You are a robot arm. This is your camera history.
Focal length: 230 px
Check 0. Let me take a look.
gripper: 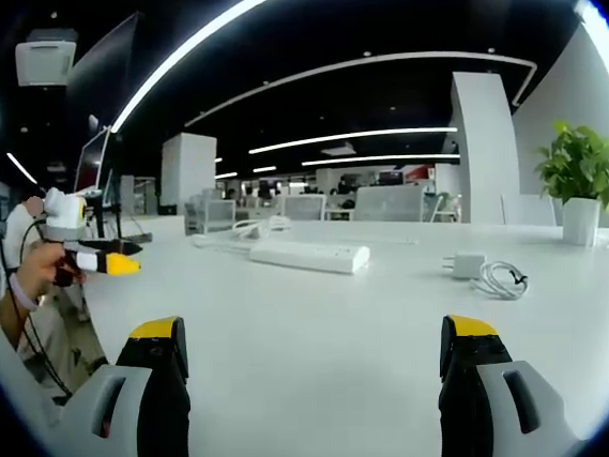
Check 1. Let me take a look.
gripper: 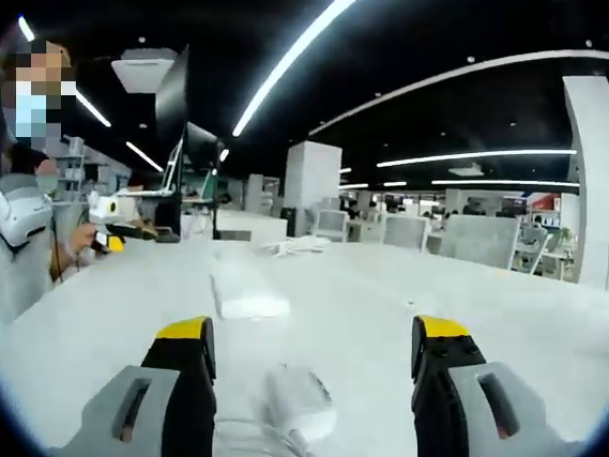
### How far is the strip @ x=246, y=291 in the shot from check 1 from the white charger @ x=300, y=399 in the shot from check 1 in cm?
~20.4 cm.

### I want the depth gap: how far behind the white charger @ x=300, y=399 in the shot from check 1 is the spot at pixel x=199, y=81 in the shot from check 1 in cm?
~276.1 cm.

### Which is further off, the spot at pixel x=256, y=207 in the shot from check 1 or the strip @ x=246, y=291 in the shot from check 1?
The spot at pixel x=256, y=207 in the shot from check 1.

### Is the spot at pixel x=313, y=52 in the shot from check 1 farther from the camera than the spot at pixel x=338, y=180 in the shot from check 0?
No.

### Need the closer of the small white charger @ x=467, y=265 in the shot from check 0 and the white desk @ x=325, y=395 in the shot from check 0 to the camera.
The white desk.

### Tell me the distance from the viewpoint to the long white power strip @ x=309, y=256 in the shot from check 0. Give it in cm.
~35.7 cm.

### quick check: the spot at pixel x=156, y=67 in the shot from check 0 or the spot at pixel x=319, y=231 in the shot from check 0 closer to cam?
The spot at pixel x=319, y=231 in the shot from check 0.

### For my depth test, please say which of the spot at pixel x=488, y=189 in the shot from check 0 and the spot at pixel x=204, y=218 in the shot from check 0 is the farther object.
The spot at pixel x=204, y=218 in the shot from check 0.

